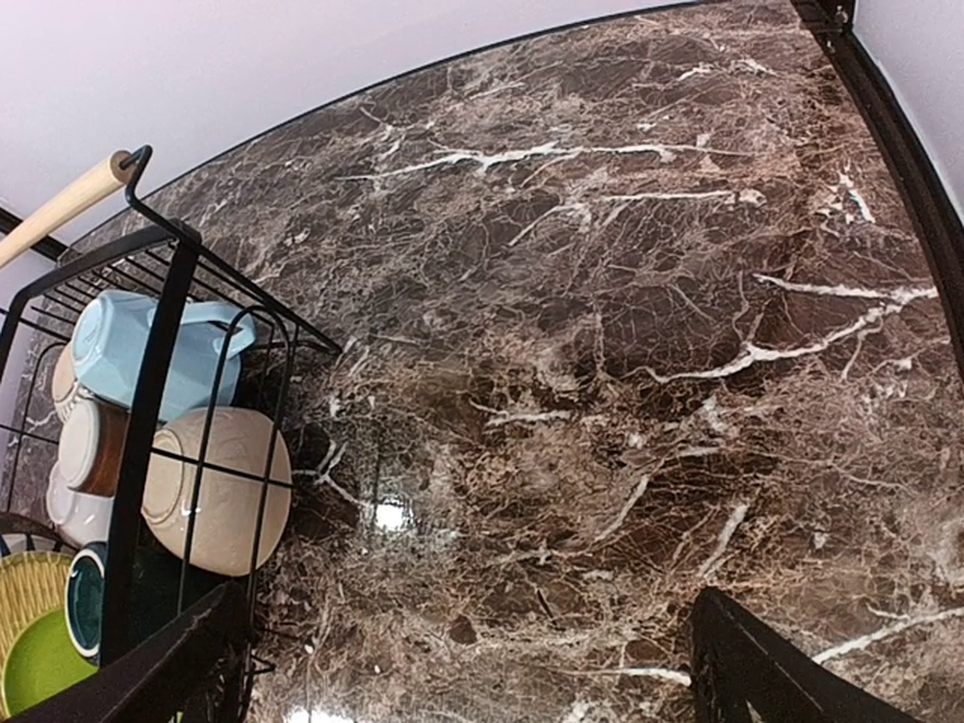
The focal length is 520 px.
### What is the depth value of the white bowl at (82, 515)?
12.7 inches

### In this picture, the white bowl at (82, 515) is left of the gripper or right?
Left

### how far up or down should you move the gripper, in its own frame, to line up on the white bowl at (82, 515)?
6.4 inches down

